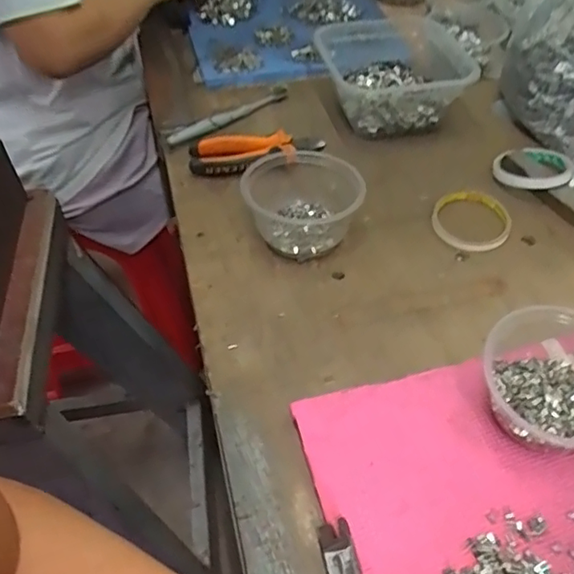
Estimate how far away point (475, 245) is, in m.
0.607
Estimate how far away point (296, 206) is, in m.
0.538
